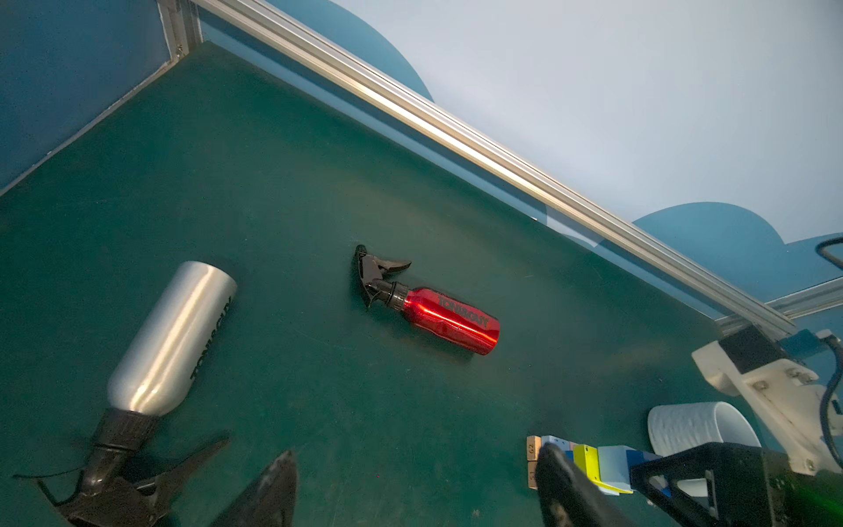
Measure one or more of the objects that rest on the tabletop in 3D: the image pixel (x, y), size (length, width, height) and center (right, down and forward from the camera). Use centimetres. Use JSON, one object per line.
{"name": "red spray bottle", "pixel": [463, 324], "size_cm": [18.1, 6.1, 4.6], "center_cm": [0.1, 4.5, 34.4]}

